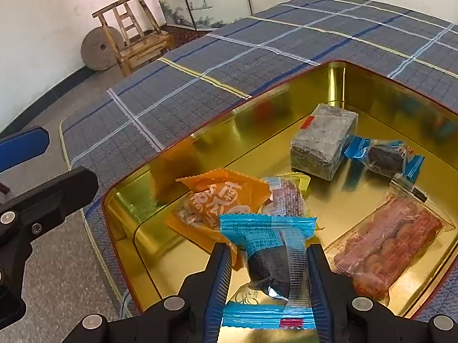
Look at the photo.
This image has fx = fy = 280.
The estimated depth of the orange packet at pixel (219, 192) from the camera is 17cm.
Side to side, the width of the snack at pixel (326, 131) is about 4cm.
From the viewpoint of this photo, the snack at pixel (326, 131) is 20cm away.
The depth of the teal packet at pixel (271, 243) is 11cm.
